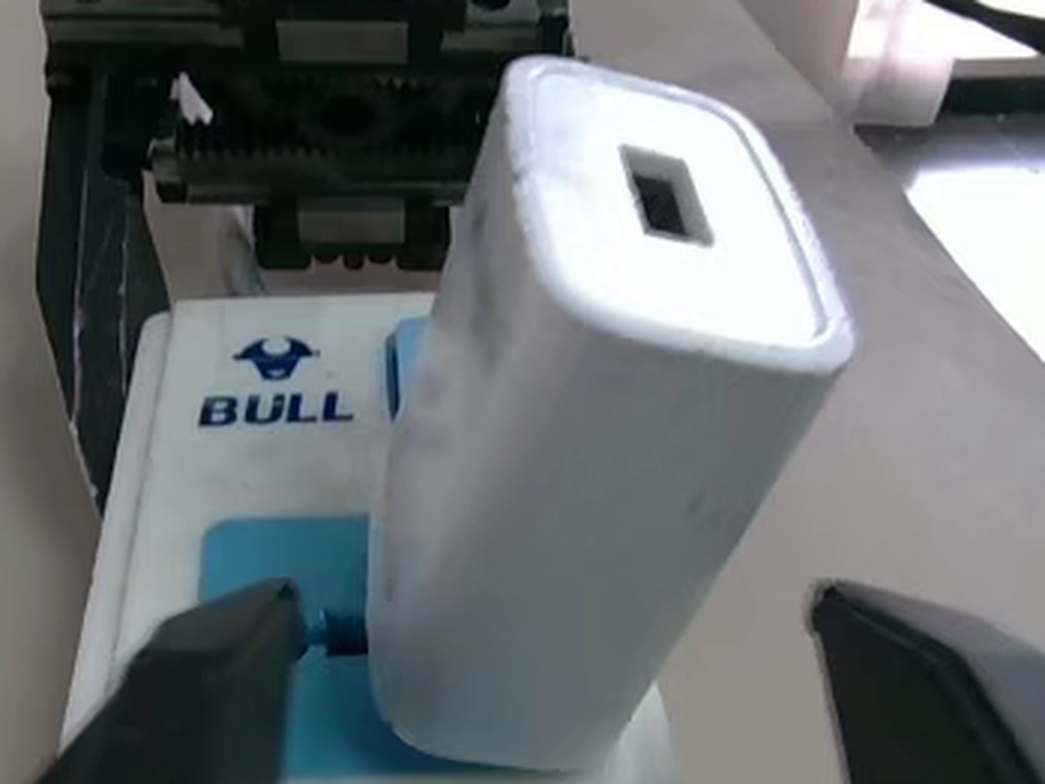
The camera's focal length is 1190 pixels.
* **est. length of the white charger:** 6 cm
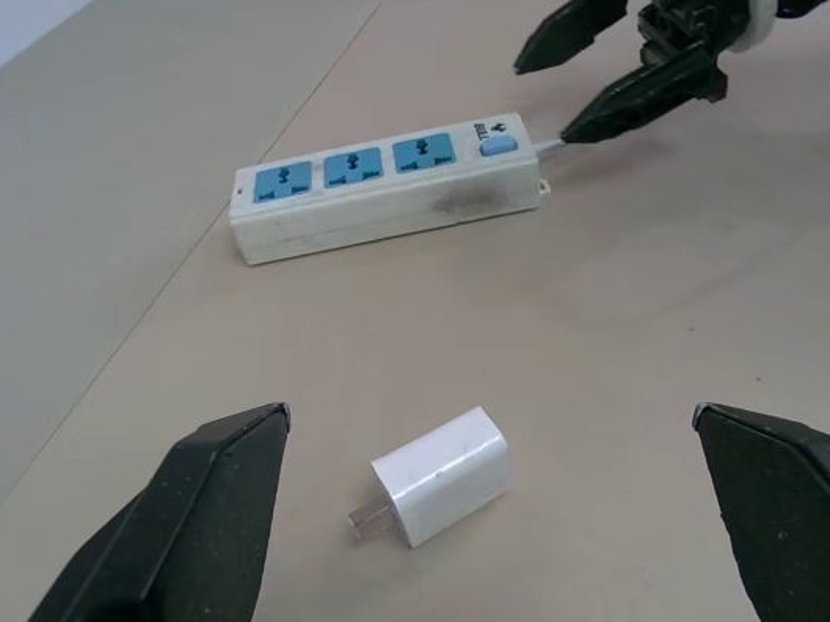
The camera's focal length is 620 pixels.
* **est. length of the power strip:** 17 cm
